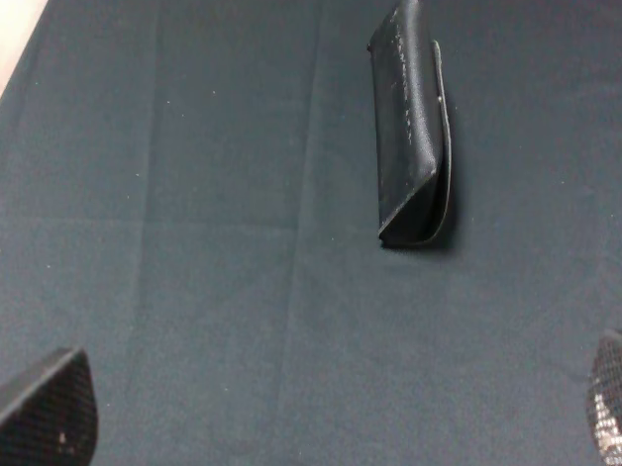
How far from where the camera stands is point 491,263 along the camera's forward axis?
0.391 meters

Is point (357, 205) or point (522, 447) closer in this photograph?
point (522, 447)

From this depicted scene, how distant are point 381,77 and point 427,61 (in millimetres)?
55

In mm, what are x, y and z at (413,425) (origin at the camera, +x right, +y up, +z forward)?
(57, -107, 336)

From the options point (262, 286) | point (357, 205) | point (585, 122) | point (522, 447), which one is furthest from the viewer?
point (585, 122)

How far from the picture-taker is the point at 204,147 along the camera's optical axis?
1.400ft

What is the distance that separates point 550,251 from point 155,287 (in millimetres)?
254

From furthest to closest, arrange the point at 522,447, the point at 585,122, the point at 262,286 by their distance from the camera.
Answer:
the point at 585,122
the point at 262,286
the point at 522,447

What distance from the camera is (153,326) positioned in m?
0.358

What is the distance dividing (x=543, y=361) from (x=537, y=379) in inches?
0.47

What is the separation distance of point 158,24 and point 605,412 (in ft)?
1.516

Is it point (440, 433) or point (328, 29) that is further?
point (328, 29)

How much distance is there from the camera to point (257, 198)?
407 millimetres

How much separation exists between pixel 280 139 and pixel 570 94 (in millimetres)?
229

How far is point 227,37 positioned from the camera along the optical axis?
483 millimetres

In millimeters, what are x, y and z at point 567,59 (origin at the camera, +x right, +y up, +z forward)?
(206, 140, 489)

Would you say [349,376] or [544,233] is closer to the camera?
[349,376]

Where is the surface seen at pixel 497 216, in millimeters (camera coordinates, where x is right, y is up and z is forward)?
(126, 11, 409)

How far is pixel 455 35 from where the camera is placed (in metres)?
0.498

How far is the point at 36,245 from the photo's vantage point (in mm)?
382

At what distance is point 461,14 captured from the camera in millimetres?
511

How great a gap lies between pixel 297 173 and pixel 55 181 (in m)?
0.162

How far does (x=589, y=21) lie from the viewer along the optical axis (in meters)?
0.514
